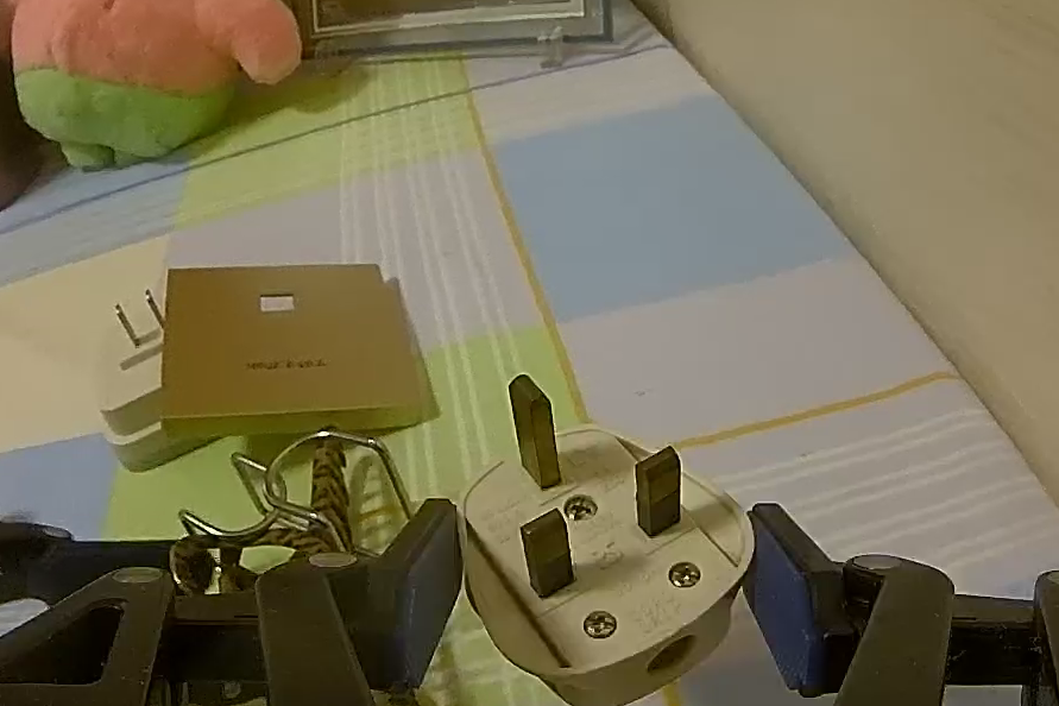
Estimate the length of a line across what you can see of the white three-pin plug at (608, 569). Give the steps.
Real size ≈ 4.6 cm
Edge pixels: (462, 497), (726, 628)
Size in the image = √((726 − 462)² + (628 − 497)²) = 295 px
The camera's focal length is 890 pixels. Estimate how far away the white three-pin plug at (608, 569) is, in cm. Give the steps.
Distance from the camera = focal length × real size / size in the image = 890 × 4.6 / 295 = 13.9 cm
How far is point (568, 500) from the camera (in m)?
0.14
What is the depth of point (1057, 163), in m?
0.20
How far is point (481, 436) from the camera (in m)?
0.28
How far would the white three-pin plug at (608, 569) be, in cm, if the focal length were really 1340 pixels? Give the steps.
Distance from the camera = focal length × real size / size in the image = 1340 × 4.6 / 295 = 20.9 cm
